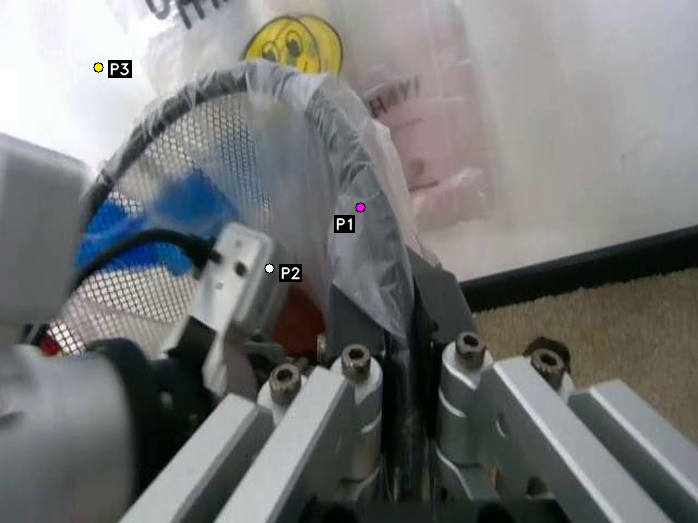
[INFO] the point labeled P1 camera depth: 10.3 cm
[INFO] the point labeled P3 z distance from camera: 44.7 cm
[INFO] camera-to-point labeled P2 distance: 17.9 cm
